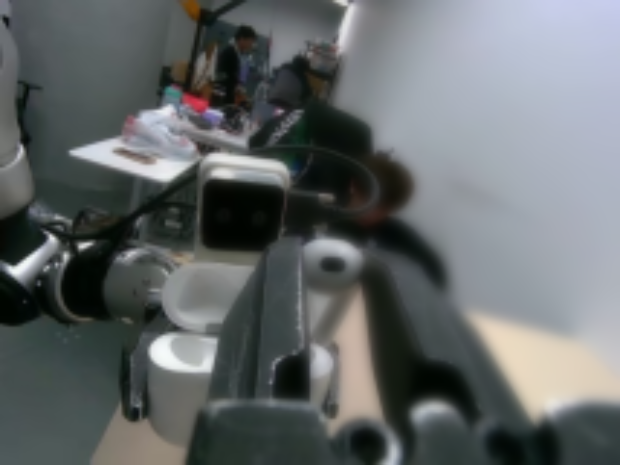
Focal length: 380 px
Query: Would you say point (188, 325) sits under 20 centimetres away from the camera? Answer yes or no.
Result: yes
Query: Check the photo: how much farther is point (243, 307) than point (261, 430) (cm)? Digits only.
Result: 2.5
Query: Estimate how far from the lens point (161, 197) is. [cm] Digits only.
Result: 26.1
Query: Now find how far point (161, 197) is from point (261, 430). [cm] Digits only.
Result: 24.0
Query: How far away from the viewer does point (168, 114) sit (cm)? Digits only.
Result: 168.9
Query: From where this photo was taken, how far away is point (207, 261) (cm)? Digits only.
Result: 19.4
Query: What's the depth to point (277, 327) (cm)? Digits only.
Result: 6.2
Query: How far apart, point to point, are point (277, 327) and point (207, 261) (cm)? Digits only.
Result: 13.9
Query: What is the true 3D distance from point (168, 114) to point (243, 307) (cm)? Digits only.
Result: 180.6
